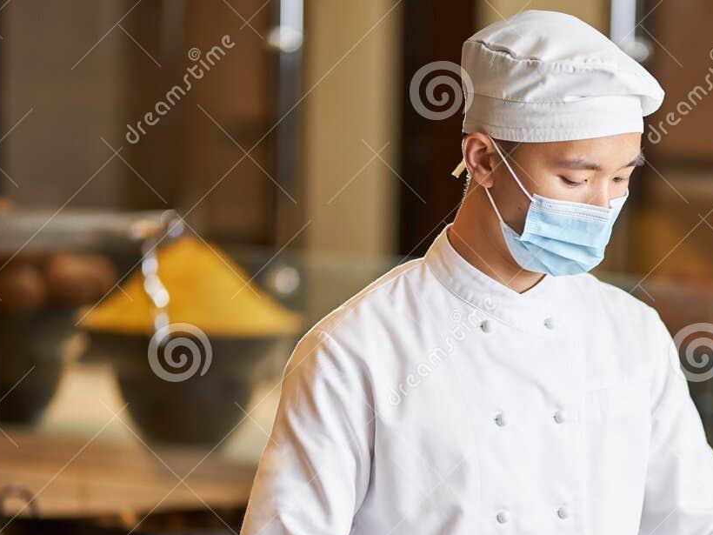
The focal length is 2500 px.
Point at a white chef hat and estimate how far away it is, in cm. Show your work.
Pixel: (551, 81)
Edge pixels: (461, 69), (663, 95)
Size in pixels = sqrt((663 - 461)**2 + (95 - 69)**2) = 204 px
Actual size ~ 22.1 cm
Depth = focal length * actual size / size in pixels = 2500 * 22.1 / 204 = 270.8 cm
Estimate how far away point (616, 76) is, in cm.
270.5
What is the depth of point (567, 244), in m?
2.757
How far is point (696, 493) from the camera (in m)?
2.977
